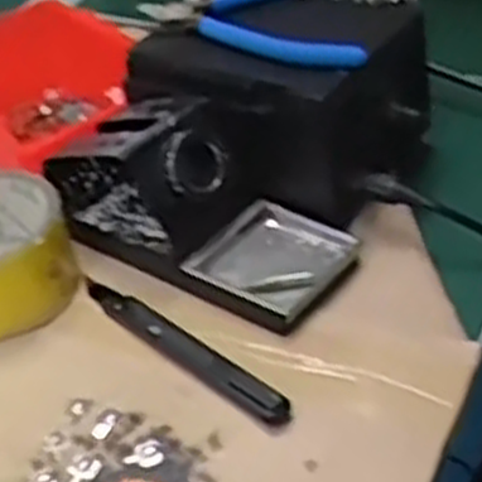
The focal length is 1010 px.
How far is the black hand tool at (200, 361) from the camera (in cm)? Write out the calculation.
Edge pixels: (86, 284), (289, 420)
Actual size across the line of sight ≈ 11.7 cm
Size in the image = √((289 - 86)² + (420 - 284)²) = 244 px
Depth = focal length · actual size / size in the image = 1010 · 11.7 / 244 = 48.4 cm
